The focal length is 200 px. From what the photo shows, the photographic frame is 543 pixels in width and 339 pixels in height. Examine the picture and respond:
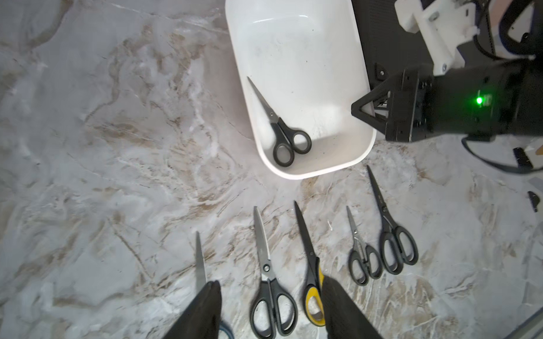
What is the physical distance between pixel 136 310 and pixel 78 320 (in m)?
0.058

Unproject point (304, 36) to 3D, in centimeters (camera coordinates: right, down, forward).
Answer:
(5.3, -19.9, 32.4)

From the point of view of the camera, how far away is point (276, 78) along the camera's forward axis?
0.316 metres

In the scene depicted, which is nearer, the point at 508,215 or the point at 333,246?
the point at 333,246

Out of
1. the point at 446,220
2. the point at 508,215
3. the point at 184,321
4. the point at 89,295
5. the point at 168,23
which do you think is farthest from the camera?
the point at 508,215

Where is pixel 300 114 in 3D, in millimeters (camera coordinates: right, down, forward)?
(47, -82, 320)

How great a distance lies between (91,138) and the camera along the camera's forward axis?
9.99 inches

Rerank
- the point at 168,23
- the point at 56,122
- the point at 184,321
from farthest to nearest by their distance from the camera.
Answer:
1. the point at 168,23
2. the point at 56,122
3. the point at 184,321

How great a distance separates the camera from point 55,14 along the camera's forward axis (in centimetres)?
26.7

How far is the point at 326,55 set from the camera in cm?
31.7

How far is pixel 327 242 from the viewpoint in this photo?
0.304m

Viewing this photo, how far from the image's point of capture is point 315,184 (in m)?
0.313

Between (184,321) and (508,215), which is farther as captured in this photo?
(508,215)

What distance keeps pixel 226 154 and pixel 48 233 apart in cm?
22.0

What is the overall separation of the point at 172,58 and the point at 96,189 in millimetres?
193

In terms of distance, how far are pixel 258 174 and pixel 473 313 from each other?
45.4 centimetres

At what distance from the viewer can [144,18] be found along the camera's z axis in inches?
11.51

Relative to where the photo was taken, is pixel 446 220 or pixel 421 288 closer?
pixel 421 288

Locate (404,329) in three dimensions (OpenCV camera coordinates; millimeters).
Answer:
(217, 244, 310)

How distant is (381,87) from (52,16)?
0.417 meters

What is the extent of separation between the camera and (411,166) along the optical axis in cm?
36.2

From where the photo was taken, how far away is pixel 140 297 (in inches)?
9.38

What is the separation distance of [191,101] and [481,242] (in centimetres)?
57.4
